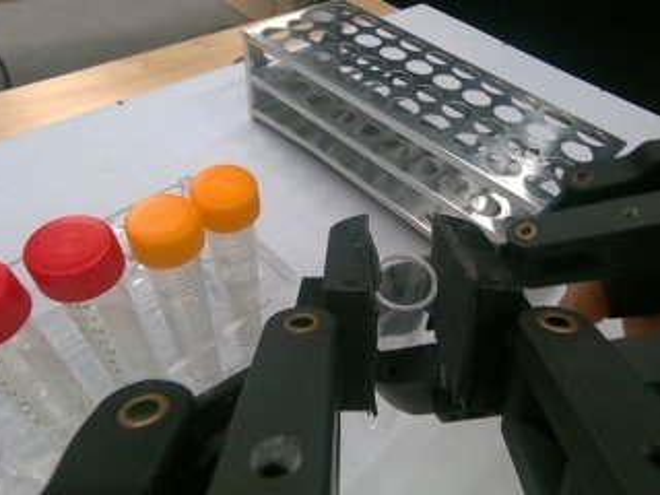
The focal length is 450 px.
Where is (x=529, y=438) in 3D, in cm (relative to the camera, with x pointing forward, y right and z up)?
(7.0, 3.2, -3.1)

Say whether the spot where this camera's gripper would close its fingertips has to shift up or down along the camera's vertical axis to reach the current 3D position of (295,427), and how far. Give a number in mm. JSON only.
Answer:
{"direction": "down", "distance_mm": 19}

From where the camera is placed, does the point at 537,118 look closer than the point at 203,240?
No

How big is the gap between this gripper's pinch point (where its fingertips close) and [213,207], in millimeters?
58

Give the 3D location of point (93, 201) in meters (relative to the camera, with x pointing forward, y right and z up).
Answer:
(0.299, -0.153, 0.030)

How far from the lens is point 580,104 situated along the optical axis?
0.429m

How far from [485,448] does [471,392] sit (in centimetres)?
15.3

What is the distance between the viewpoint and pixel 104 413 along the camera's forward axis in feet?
0.196

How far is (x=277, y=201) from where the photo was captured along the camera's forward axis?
0.311m

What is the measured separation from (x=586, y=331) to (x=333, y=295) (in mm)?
42

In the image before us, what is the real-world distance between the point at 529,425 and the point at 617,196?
74 millimetres

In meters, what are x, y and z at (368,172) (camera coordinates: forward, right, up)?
(0.303, 0.026, 0.051)

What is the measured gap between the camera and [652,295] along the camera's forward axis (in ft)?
0.397

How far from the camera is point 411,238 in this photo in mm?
297

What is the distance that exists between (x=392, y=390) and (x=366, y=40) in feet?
0.937

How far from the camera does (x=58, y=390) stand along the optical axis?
0.450ft

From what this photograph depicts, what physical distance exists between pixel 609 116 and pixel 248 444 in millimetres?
485

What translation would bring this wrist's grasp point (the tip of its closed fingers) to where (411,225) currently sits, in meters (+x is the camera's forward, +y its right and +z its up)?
(0.179, 0.037, 0.016)

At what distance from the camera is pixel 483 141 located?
0.816 feet

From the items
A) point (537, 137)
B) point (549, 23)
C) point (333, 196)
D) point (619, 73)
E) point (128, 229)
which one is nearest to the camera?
point (128, 229)

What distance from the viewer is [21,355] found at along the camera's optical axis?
115mm

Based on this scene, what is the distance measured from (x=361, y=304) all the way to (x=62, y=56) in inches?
81.27

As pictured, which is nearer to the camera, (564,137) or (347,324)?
(347,324)

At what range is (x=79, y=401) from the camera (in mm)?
148

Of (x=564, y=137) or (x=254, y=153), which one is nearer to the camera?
(x=564, y=137)

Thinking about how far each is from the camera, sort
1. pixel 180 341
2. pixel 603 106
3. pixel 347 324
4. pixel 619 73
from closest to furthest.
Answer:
pixel 347 324
pixel 180 341
pixel 603 106
pixel 619 73

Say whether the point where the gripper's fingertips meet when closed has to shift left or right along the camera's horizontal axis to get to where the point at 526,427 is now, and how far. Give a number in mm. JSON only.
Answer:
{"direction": "right", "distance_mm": 16}
